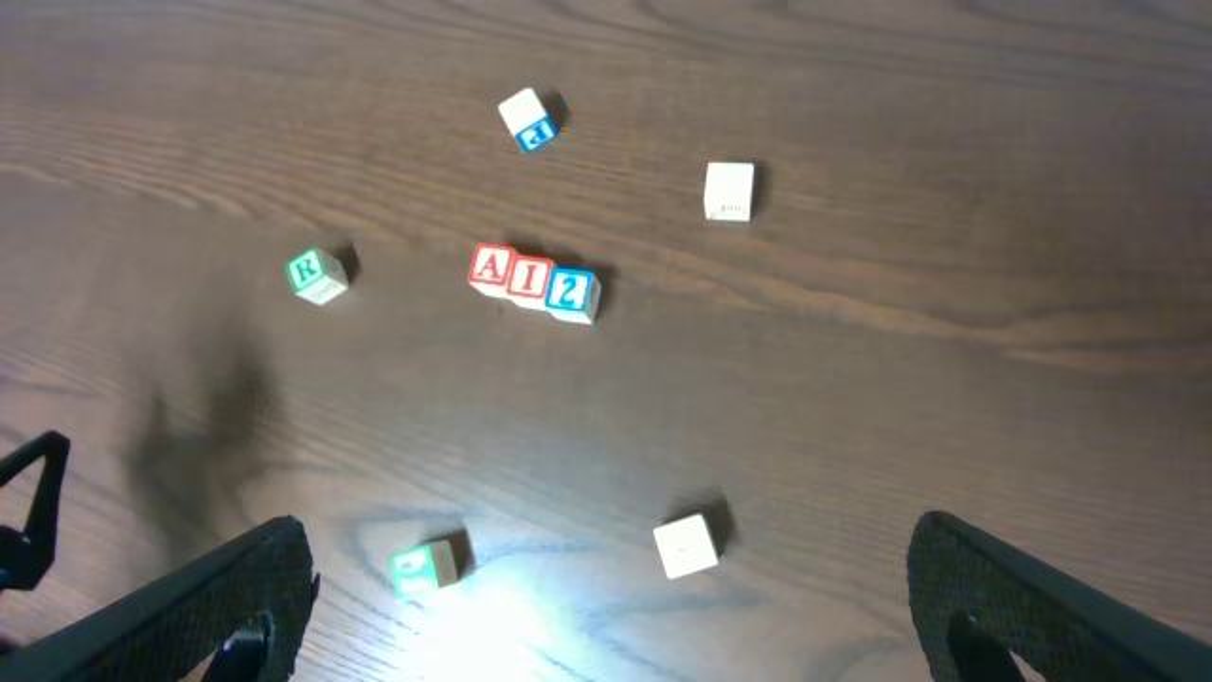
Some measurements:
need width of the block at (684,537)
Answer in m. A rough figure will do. Around 0.03 m
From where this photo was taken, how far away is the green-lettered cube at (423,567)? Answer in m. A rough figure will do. Around 0.39 m
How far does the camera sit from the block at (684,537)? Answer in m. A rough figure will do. Around 0.36 m
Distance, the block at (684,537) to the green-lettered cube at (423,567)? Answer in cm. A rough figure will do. Around 17 cm
